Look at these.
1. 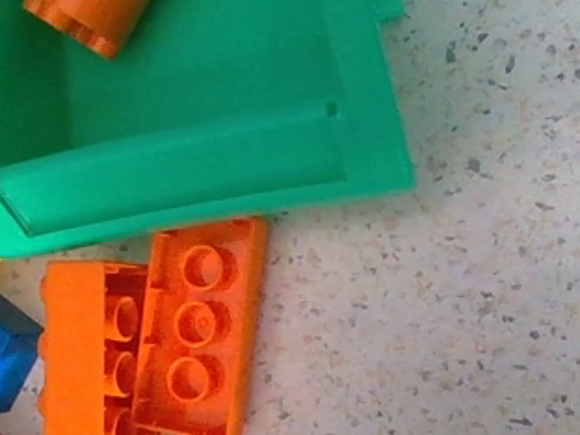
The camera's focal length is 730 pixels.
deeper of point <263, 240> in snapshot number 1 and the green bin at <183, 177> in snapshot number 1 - point <263, 240> in snapshot number 1
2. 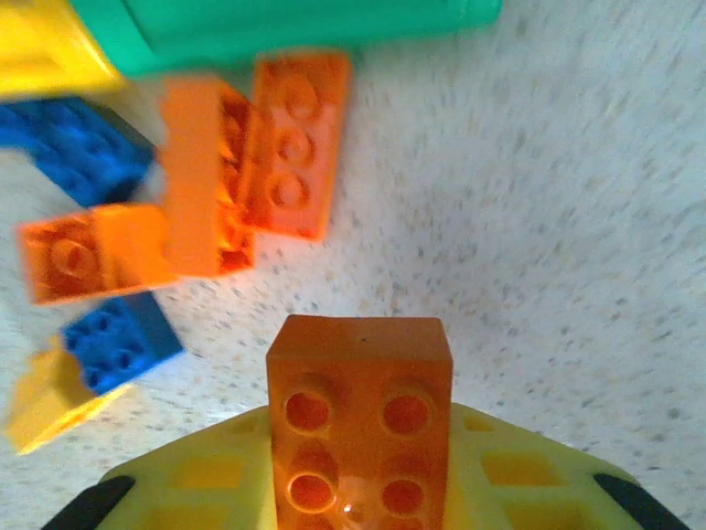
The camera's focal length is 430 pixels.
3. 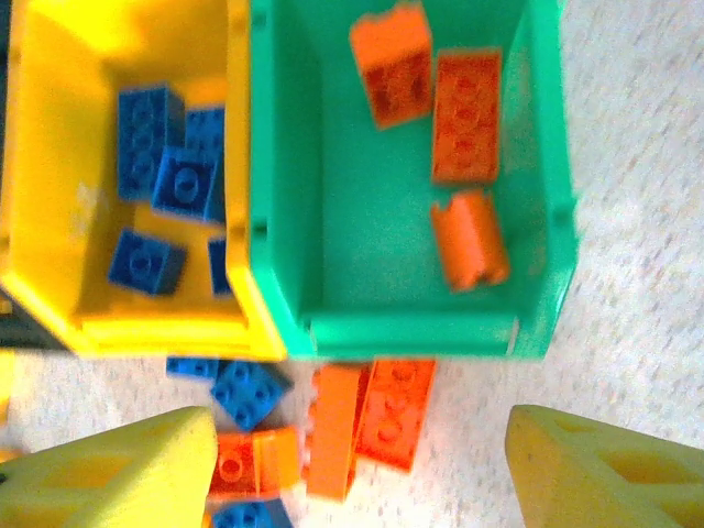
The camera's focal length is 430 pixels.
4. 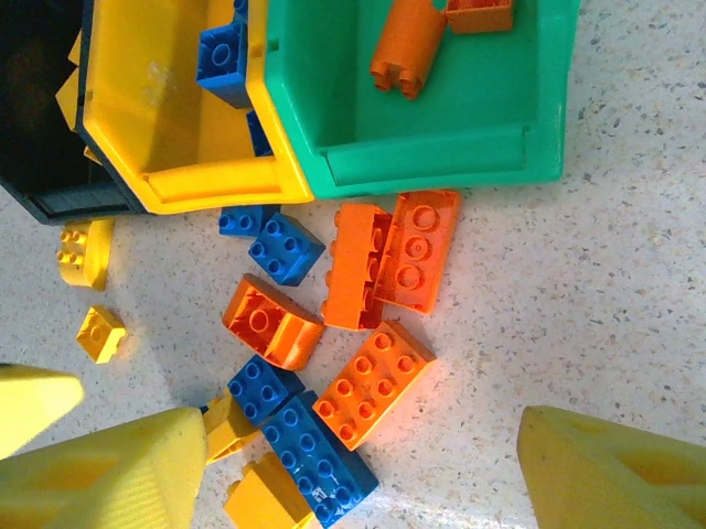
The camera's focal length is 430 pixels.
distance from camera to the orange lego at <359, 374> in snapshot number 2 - 0.072 m
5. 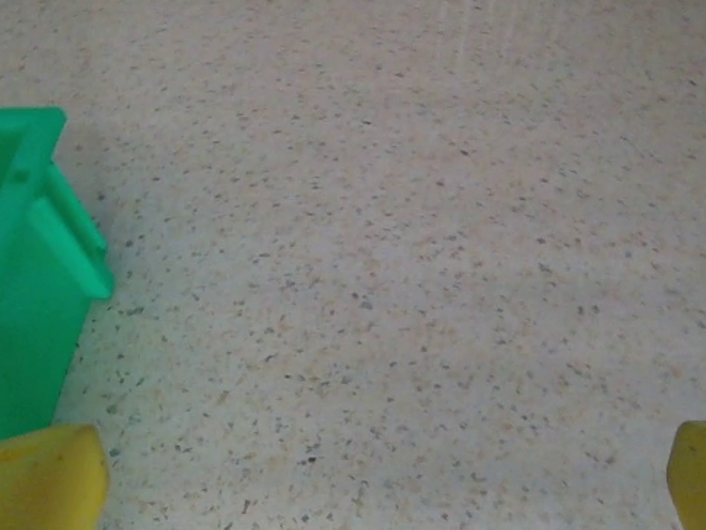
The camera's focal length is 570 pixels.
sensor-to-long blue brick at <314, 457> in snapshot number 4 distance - 0.229 m
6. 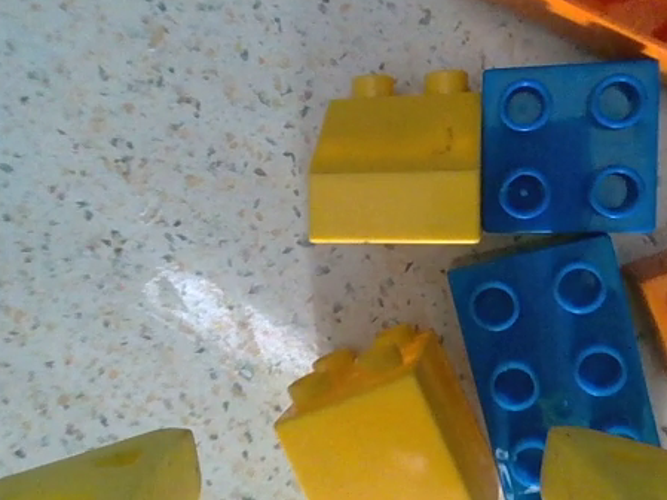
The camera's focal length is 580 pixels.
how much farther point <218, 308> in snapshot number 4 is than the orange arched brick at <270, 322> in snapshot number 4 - 0.044 m
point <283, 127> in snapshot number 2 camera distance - 0.154 m
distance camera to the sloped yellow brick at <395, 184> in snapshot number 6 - 0.104 m
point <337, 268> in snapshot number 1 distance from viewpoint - 0.206 m
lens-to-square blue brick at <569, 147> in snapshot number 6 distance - 0.105 m
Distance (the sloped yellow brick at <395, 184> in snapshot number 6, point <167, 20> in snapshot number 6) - 0.083 m
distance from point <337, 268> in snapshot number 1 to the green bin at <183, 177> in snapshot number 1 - 0.053 m
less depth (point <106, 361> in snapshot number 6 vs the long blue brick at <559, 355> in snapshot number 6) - the long blue brick at <559, 355> in snapshot number 6
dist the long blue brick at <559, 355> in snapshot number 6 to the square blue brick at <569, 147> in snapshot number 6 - 0.039 m
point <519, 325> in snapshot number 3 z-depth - 0.182 m
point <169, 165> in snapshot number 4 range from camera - 0.280 m
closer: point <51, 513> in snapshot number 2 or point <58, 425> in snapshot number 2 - point <58, 425> in snapshot number 2
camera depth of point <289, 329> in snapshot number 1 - 0.208 m
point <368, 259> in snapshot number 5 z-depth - 0.268 m
